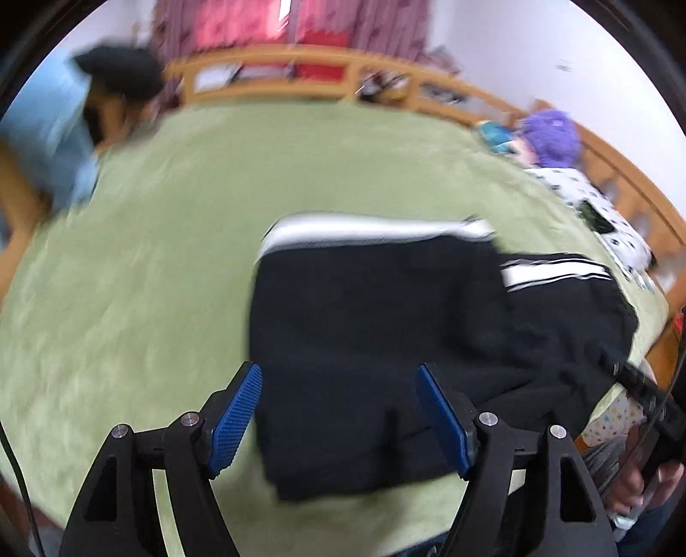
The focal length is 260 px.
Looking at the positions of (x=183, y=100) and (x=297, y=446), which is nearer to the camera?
(x=297, y=446)

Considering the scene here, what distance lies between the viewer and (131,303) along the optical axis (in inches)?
9.13

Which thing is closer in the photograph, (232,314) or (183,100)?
(232,314)

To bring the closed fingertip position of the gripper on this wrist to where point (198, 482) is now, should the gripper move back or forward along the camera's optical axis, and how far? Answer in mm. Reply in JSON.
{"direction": "back", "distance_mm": 85}

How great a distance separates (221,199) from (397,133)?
1.992ft

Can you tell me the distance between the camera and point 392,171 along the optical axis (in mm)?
499

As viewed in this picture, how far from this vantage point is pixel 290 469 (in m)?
0.146

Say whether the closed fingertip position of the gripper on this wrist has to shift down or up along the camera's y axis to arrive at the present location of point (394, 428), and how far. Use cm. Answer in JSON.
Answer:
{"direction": "down", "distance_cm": 5.8}

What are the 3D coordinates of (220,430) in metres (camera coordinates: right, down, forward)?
(-0.037, 0.041, 0.068)

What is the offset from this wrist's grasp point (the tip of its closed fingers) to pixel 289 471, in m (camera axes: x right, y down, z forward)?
(-0.033, 0.081, 0.015)

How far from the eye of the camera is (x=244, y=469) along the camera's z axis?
16.0 centimetres

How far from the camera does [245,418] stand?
0.090 m

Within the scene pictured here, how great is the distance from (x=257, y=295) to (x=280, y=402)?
9.8 centimetres

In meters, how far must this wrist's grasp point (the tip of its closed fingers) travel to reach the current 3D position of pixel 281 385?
0.074

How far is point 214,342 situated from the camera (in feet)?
0.732

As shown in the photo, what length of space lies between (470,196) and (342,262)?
1.393 ft

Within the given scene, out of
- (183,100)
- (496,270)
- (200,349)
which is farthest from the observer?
(183,100)

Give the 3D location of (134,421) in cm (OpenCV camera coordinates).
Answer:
(-17.8, 10.8, 15.8)

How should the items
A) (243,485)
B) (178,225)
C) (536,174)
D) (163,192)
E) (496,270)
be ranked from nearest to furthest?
(243,485), (496,270), (178,225), (163,192), (536,174)

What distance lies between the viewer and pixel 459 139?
0.826 meters

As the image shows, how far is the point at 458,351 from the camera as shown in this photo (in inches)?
8.16

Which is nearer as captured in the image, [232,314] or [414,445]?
[414,445]

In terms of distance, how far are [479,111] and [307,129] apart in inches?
62.78

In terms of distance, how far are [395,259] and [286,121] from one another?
66.7 cm

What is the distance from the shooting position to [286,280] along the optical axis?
0.232 metres

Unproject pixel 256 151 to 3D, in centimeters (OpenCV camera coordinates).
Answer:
(-18.2, -32.4, 49.6)

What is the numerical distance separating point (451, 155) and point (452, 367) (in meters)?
0.710
